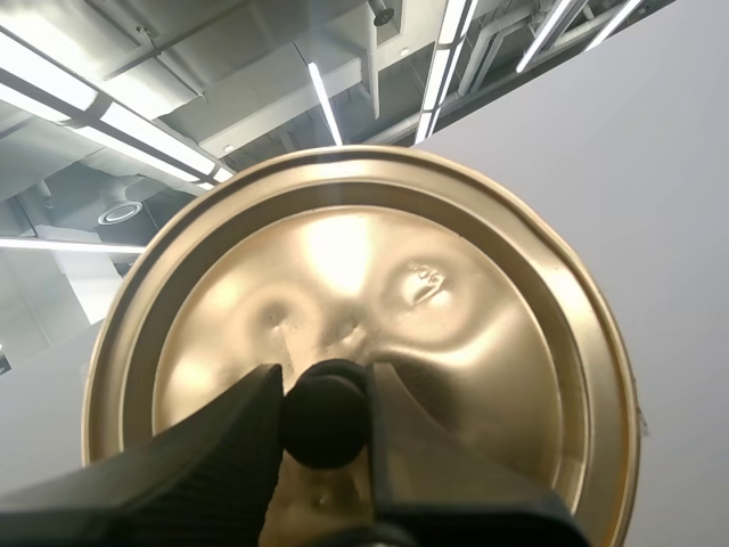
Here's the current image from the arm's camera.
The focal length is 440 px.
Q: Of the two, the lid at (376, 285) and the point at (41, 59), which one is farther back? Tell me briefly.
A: Farther: the point at (41, 59)
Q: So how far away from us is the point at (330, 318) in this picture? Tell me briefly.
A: About 13.9 centimeters from the camera.
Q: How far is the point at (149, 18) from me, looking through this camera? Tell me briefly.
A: Depth: 211.3 centimeters.
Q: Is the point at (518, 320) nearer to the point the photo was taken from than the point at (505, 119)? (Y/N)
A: Y
